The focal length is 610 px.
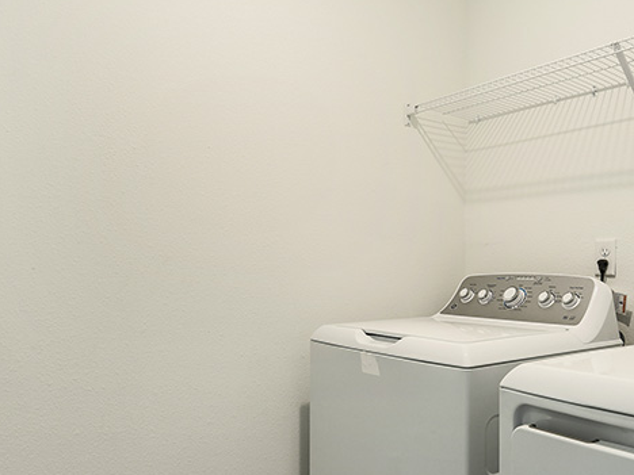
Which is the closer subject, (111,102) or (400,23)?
(111,102)

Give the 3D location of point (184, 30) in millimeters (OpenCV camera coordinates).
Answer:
(-322, -527, 1686)

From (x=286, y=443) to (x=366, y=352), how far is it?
1.65 feet

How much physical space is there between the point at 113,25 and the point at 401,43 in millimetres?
899

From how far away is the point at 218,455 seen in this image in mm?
1683

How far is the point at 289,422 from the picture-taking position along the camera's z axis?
1.79 meters

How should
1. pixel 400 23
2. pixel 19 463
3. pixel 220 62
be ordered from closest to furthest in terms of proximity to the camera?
pixel 19 463, pixel 220 62, pixel 400 23

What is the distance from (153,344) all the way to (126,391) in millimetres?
127

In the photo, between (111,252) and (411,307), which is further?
(411,307)

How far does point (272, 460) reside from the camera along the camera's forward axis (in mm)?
1762

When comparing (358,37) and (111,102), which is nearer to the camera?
(111,102)

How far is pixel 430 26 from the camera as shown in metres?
2.14

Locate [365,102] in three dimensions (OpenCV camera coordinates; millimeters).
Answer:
(161, -429, 1967)

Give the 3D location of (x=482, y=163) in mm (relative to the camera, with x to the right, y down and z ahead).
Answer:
(603, -271, 2149)

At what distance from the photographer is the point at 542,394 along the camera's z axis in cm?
93

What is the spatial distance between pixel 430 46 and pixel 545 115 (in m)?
0.49

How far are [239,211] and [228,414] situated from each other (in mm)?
555

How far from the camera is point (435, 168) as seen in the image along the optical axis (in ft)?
6.98

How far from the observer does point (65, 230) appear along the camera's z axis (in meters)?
1.53

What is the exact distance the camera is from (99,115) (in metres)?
1.57

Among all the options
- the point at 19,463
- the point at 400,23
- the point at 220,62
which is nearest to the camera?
the point at 19,463

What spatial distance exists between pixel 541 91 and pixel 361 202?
678 mm

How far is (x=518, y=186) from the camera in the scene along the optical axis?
1.99 m
